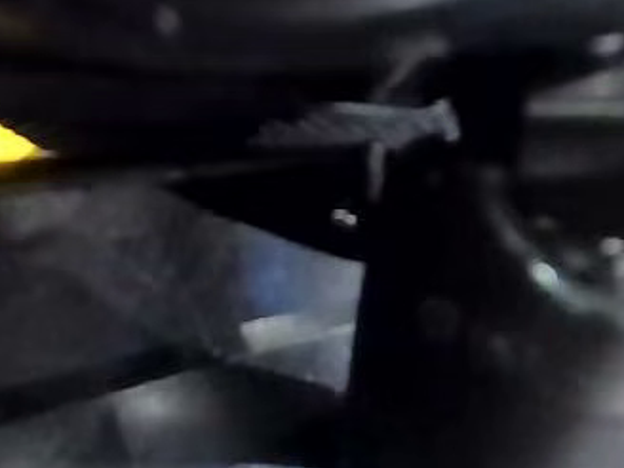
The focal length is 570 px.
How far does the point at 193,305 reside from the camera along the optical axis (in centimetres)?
8.0

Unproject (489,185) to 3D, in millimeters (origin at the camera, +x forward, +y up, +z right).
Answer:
(51, 4, 15)

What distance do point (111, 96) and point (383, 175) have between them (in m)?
0.03

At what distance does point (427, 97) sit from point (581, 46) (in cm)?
1.3

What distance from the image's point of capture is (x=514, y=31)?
5.0cm

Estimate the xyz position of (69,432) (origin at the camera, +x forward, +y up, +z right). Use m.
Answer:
(0.076, -0.028, -0.035)

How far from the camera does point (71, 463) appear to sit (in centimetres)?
7.7

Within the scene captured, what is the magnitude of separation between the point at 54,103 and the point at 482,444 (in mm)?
53

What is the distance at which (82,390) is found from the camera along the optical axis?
75 mm

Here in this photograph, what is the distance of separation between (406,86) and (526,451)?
0.03 m

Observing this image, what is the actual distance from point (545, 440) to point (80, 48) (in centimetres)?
5.1

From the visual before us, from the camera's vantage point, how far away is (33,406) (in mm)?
73

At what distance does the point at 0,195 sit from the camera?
0.07 m

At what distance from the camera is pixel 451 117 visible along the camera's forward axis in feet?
0.19

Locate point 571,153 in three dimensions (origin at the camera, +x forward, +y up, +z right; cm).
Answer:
(5.2, 0.7, 2.2)

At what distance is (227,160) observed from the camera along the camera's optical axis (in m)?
0.08

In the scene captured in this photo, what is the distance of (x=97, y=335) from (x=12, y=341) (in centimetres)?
1.1

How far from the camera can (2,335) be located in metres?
0.07
